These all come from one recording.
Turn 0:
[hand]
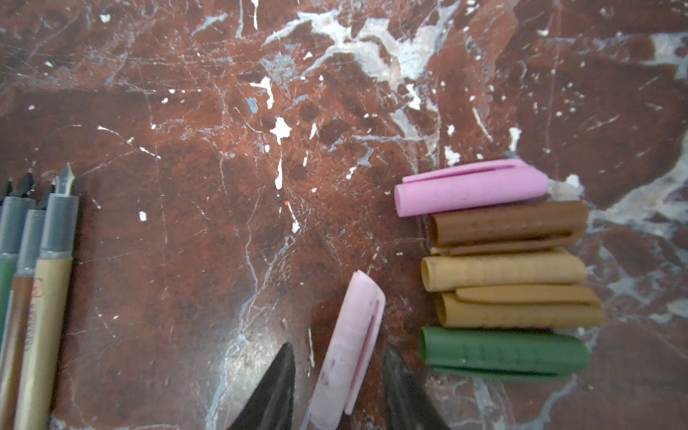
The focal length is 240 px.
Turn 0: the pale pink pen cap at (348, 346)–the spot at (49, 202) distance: 161 millimetres
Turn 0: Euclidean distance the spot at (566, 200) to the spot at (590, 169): 16 millimetres
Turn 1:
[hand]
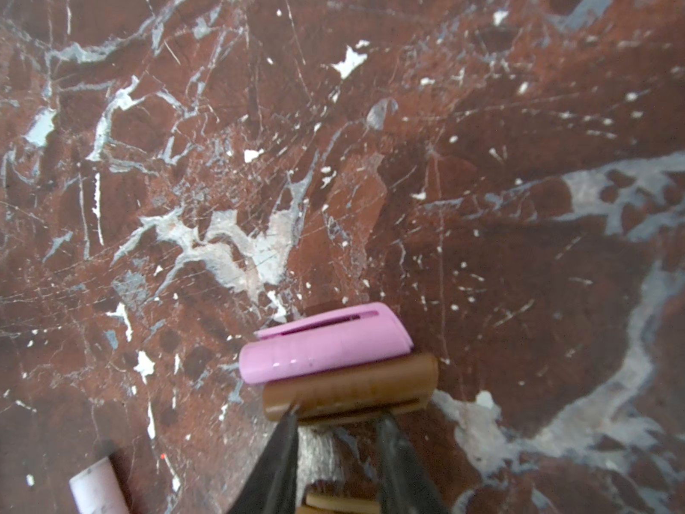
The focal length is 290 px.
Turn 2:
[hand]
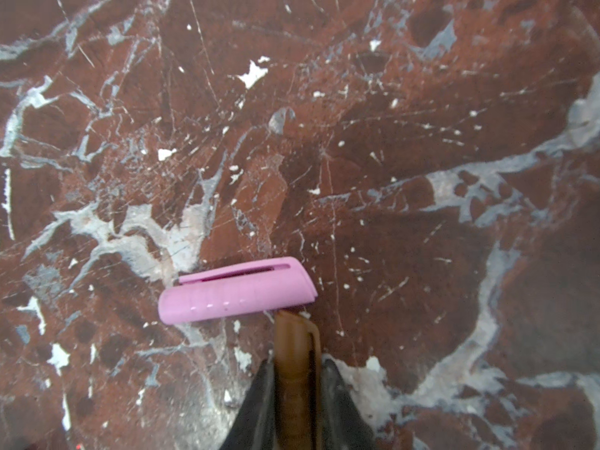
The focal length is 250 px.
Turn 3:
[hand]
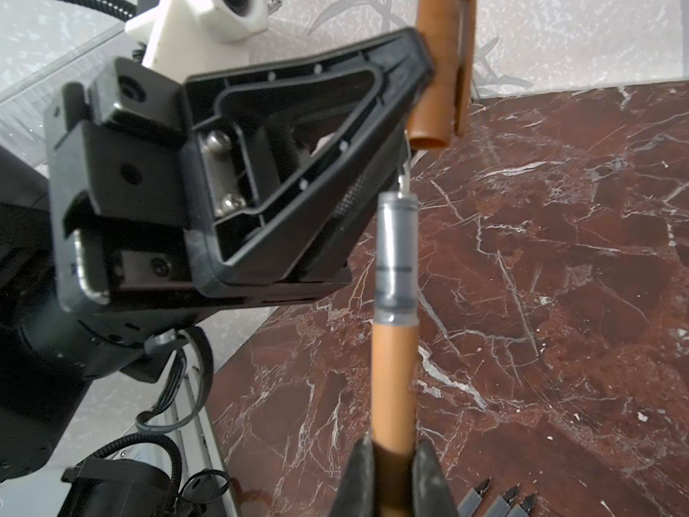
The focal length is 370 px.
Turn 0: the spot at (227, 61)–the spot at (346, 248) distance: 112 millimetres
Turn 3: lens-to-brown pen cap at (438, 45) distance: 98 millimetres
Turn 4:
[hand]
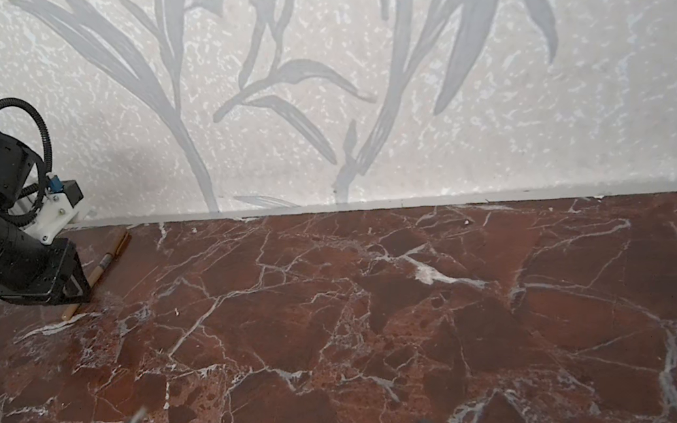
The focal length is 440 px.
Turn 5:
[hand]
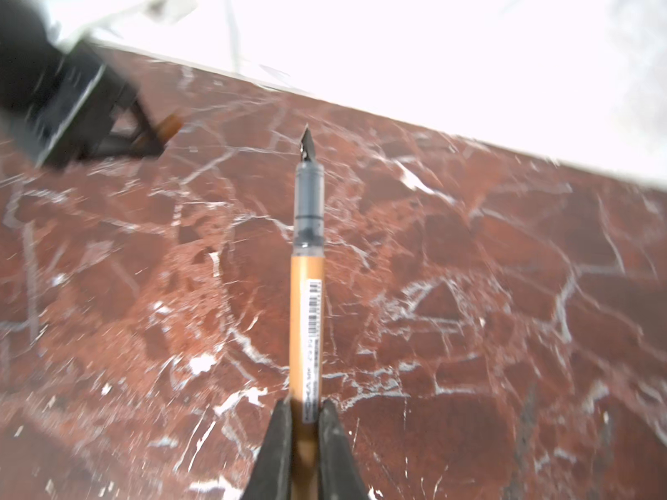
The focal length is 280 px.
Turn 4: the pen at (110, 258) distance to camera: 602 millimetres
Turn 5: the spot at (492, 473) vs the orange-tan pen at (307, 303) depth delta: 133 millimetres
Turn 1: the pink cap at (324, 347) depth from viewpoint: 92 millimetres
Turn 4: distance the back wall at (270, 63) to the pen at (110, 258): 351 millimetres
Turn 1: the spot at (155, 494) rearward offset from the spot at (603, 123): 25 millimetres
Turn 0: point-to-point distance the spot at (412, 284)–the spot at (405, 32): 114 millimetres
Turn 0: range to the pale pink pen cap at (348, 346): 99 millimetres
